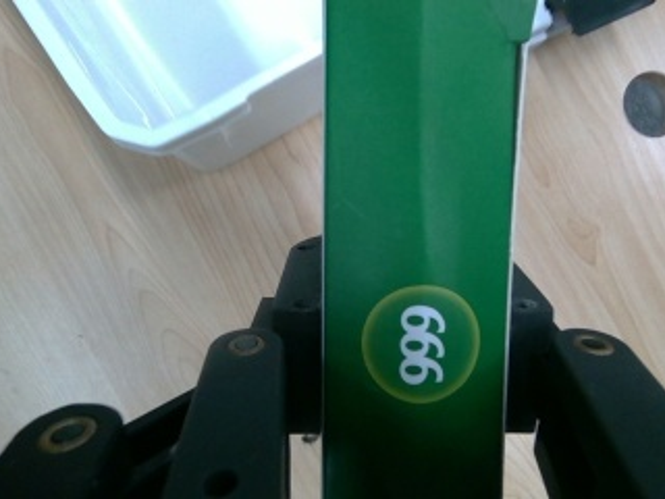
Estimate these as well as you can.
**Tell me how far into the scene the point at (661, 269) sits, measured from the camera. Measure in m. Digits only.**
0.323

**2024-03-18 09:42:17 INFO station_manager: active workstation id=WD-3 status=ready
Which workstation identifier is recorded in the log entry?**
The identifier is WD-3.

**Which has more distance from the camera: the point at (628, 115) or the green box near (420, 208)?**
point at (628, 115)

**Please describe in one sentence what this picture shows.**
A black robotic gripper is positioned around a green box marked with the number 999, above a light wood-grain surface on which a white plastic container also rests.

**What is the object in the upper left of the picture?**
It is a white plastic container with an open top.

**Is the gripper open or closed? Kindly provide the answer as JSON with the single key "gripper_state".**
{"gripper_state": "closed"}

